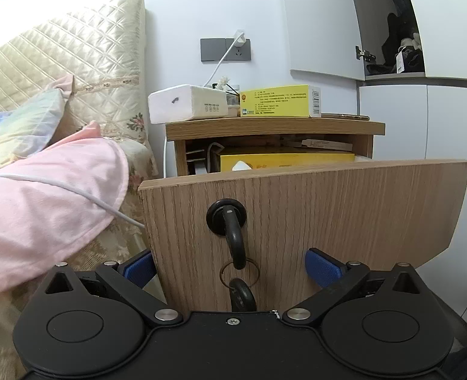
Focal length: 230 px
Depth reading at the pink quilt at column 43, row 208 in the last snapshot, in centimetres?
13.7 centimeters
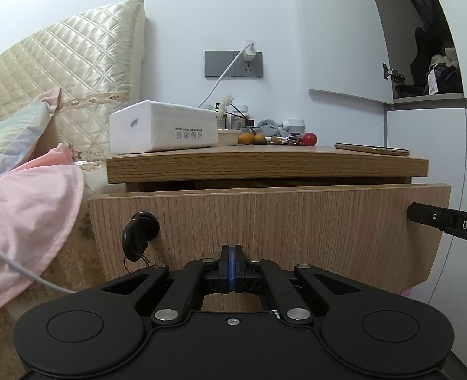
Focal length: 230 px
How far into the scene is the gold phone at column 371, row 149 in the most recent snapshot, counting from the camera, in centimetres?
23.9 centimeters
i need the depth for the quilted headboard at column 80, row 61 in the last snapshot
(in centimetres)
42.2 centimeters
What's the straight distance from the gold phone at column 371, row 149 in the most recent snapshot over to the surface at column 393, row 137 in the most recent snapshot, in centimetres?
58.0 centimeters
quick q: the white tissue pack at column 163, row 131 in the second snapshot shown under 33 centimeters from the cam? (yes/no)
yes
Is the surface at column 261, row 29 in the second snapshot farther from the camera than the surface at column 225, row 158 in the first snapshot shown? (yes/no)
yes
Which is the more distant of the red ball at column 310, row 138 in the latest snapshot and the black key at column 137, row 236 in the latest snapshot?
the red ball
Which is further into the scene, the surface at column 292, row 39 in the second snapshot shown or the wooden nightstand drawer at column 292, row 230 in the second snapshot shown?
the surface at column 292, row 39 in the second snapshot shown
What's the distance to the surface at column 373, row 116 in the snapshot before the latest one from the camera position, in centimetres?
74.0 centimeters
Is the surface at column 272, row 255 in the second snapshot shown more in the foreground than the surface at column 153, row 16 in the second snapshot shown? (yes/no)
yes
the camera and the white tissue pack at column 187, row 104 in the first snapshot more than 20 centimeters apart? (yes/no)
yes
